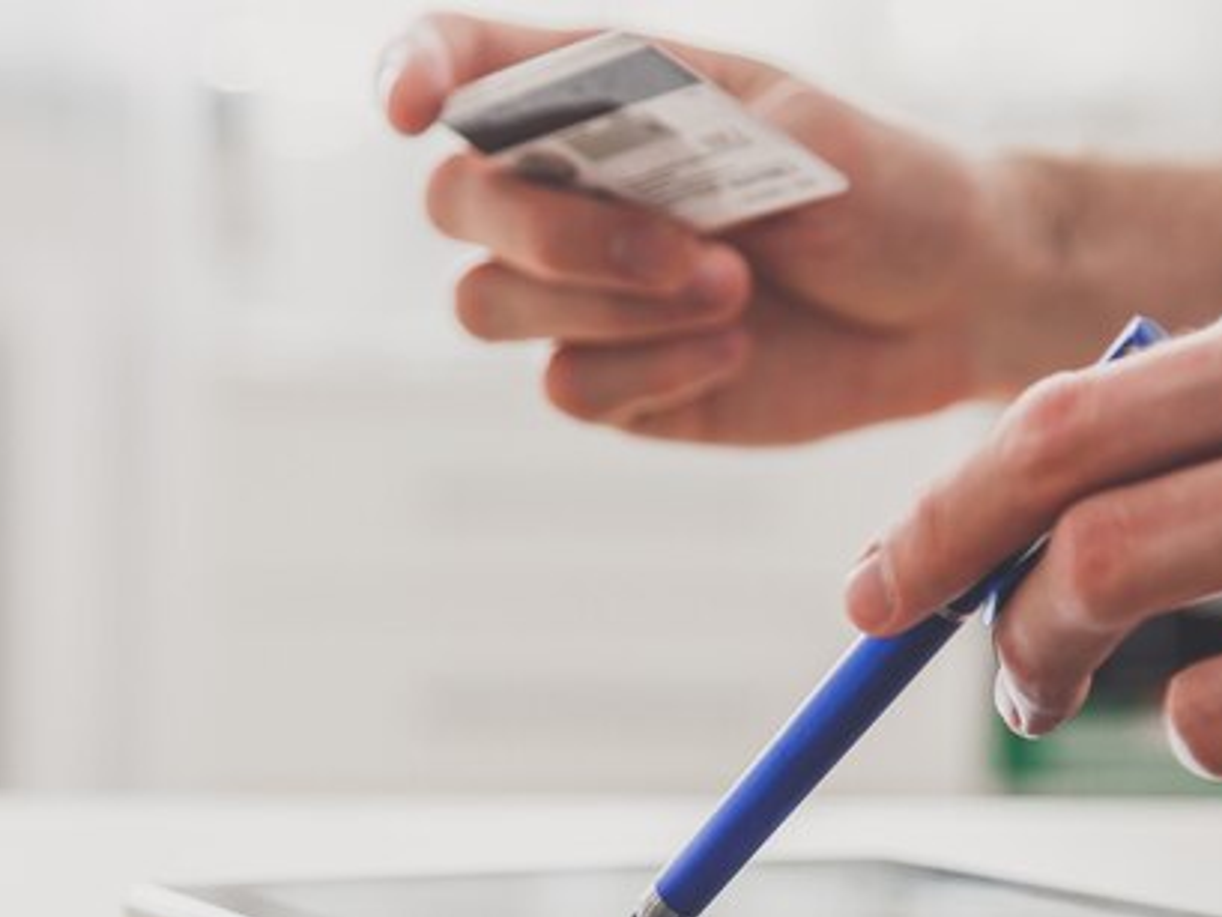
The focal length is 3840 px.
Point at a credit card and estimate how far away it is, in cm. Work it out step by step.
Position in the image: (637, 135)
Edge pixels: (461, 88), (847, 186)
Apparent size = sqrt((847 - 461)^2 + (186 - 88)^2) = 398 px
Physical size: about 8.5 cm
Depth = focal length * physical size / apparent size = 3840 * 8.5 / 398 = 82.0 cm
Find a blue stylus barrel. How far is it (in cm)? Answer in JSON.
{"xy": [829, 730], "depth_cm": 60.2}
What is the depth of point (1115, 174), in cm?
103.3
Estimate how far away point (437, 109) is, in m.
0.854
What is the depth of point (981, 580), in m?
0.581
